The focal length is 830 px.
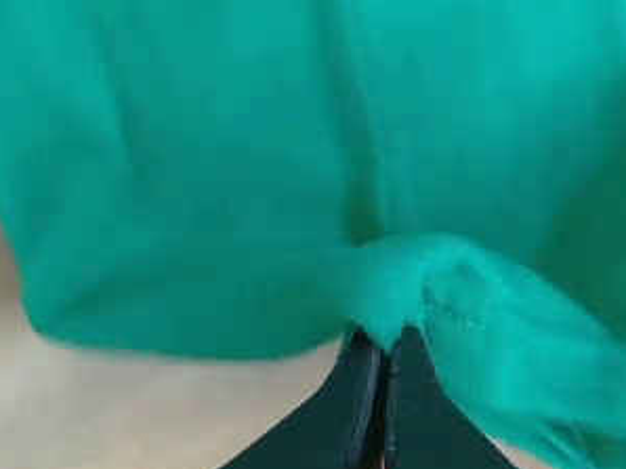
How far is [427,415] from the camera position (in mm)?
99

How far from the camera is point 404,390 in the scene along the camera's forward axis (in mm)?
108

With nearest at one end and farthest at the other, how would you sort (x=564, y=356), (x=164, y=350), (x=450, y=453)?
(x=450, y=453) < (x=564, y=356) < (x=164, y=350)

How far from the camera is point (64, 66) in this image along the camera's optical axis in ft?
0.635

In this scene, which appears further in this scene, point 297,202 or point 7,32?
point 297,202

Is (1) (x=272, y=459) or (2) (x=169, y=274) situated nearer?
(1) (x=272, y=459)

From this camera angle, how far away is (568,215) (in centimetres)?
25.1

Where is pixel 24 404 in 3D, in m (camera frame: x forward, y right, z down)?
(0.212, -0.070, 0.042)

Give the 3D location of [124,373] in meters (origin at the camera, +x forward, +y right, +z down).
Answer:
(0.222, -0.048, 0.036)

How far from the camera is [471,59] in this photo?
0.243m

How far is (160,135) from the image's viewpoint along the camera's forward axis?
208 mm

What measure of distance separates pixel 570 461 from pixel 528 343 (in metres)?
0.036

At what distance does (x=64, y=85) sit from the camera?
194 mm

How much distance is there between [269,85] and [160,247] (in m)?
0.050

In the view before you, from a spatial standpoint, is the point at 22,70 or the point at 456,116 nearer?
the point at 22,70

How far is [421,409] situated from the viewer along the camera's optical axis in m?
0.101

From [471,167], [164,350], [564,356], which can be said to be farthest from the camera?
[471,167]

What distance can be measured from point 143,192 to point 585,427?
0.119 m

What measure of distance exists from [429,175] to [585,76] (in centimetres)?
6.7

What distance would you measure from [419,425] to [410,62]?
0.158m

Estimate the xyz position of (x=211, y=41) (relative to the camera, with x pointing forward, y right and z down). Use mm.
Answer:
(207, -24, -47)

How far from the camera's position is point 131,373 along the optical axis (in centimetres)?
22.3

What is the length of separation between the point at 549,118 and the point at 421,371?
16.2 cm
